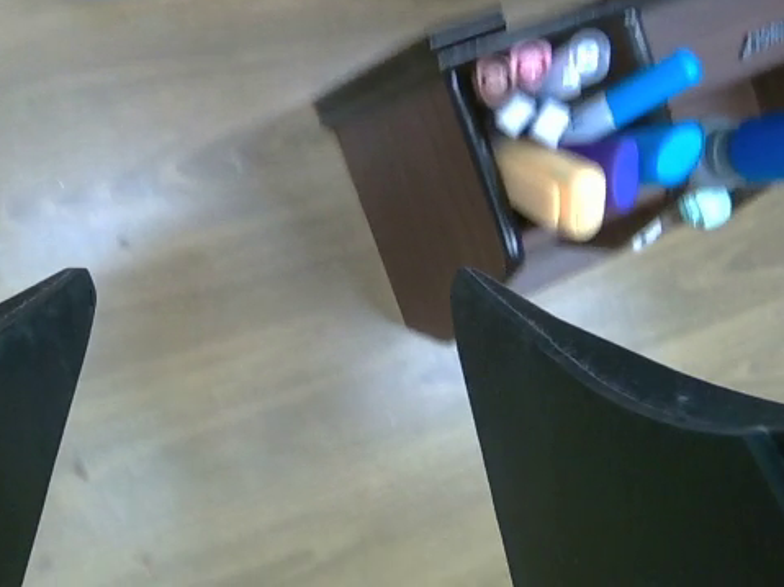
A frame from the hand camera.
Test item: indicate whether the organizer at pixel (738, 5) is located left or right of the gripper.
For the organizer at pixel (738, 5), it's right.
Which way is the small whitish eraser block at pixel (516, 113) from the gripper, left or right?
right
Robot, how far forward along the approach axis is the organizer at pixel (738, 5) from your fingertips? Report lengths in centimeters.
It's 14.1 centimeters.
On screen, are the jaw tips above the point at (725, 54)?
No.
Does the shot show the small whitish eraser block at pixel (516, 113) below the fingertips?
No.
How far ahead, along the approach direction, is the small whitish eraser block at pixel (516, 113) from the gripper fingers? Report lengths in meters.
I'd say 0.081 meters.
